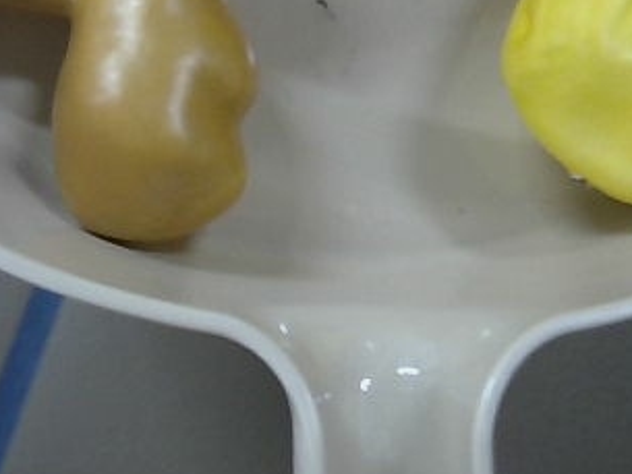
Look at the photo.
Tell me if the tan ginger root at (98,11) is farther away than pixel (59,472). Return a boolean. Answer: false
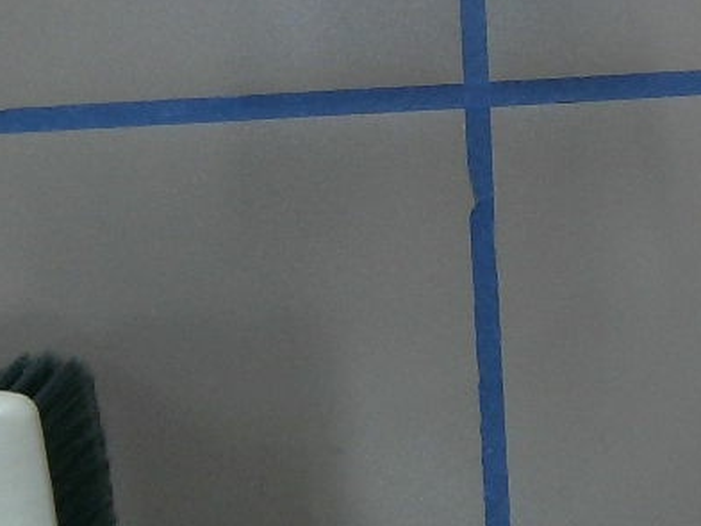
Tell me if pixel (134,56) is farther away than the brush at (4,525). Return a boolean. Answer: true
